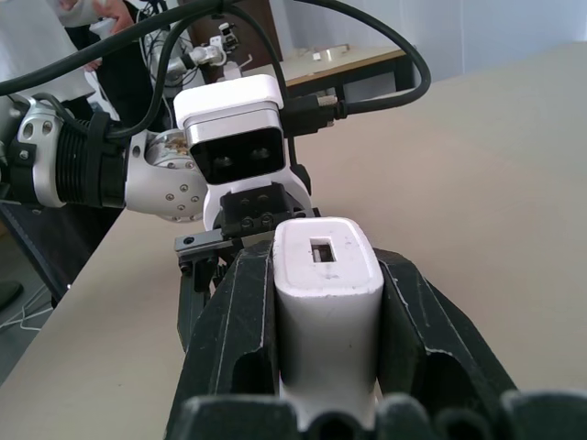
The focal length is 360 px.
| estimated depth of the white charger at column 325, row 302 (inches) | 3 |
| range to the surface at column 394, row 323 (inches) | 3 |
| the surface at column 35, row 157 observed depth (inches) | 9 |
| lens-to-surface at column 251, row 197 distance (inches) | 7 |
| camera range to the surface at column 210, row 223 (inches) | 8 |
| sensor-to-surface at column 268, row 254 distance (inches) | 3 |
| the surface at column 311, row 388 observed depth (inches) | 3 |
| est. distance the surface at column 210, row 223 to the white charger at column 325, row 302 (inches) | 6 |
